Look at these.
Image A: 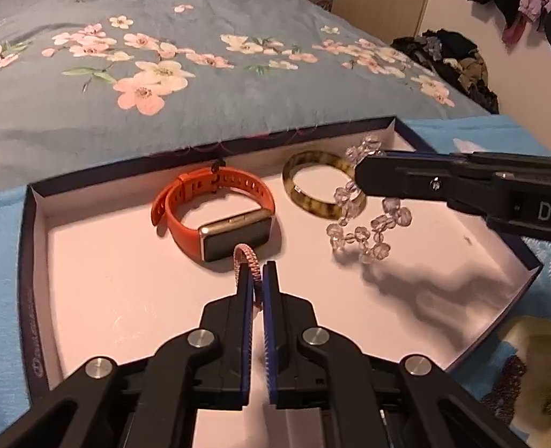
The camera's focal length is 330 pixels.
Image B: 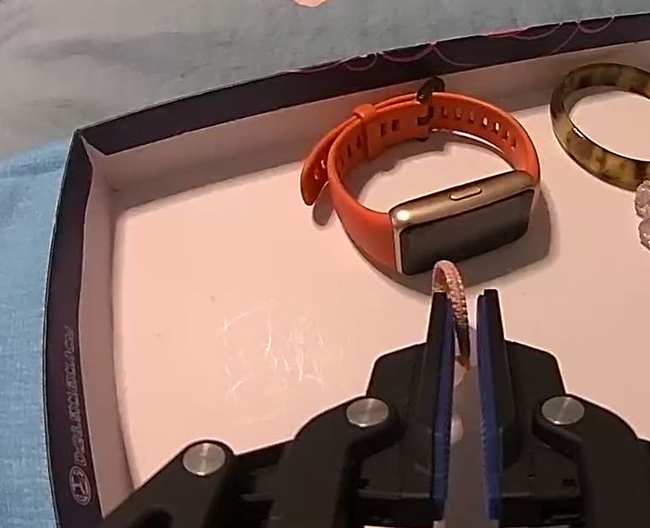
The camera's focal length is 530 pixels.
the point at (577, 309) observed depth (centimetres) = 14.1
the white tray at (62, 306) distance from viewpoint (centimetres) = 13.4
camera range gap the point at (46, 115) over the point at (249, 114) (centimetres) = 14.7
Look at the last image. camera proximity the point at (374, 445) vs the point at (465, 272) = point at (374, 445)
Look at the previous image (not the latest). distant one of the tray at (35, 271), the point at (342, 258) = point at (342, 258)
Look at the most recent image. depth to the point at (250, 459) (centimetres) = 8.2
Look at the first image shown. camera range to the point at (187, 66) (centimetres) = 47.3
